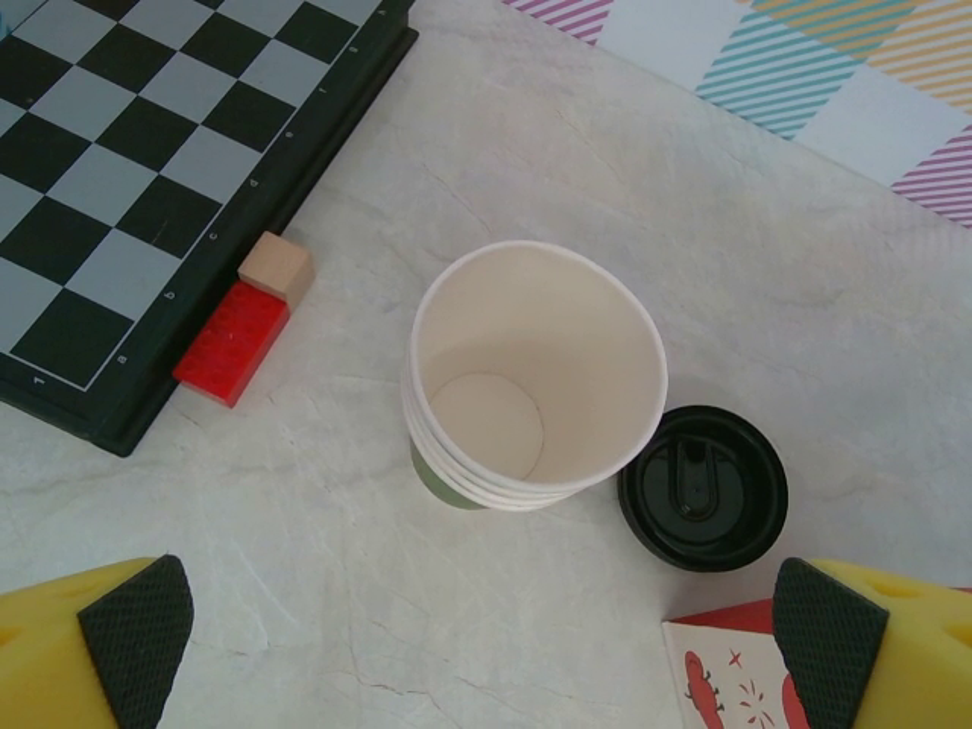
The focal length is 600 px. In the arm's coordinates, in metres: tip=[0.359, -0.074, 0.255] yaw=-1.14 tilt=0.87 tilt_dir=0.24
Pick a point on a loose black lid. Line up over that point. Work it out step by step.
Loose black lid: at (702, 489)
Spot straight below the gripper: (382, 608)
Error right in the image ≈ 0.176 m
Error up in the image ≈ 0.061 m
Image right, in the arm's axes = (cos(yaw), sin(yaw)) = (cos(-1.14), sin(-1.14)) = (0.418, -0.909)
Image up, in the arm's axes = (-sin(yaw), cos(yaw)) = (0.909, 0.418)
Move = error right × image right + error up × image up = 0.176 × (0.418, -0.909) + 0.061 × (0.909, 0.418) = (0.129, -0.134) m
Goal = tip + move = (0.359, -0.074) + (0.129, -0.134) = (0.488, -0.208) m
Length of the move = √(0.129² + (-0.134)²) = 0.186 m
Lined up to begin with (within 0.02 m)? 0.186 ≥ 0.02, so no
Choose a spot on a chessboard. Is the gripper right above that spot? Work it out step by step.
Chessboard: at (137, 199)
Spot straight below the gripper: (382, 608)
Error right in the image ≈ -0.144 m
Error up in the image ≈ 0.202 m
Image right, in the arm's axes = (cos(yaw), sin(yaw)) = (cos(-1.14), sin(-1.14)) = (0.418, -0.909)
Image up, in the arm's axes = (-sin(yaw), cos(yaw)) = (0.909, 0.418)
Move = error right × image right + error up × image up = -0.144 × (0.418, -0.909) + 0.202 × (0.909, 0.418) = (0.123, 0.215) m
Goal = tip + move = (0.359, -0.074) + (0.123, 0.215) = (0.482, 0.141) m
Length of the move = √(0.123² + 0.215²) = 0.248 m
Lined up (within 0.02 m)? 0.248 ≥ 0.02, so no
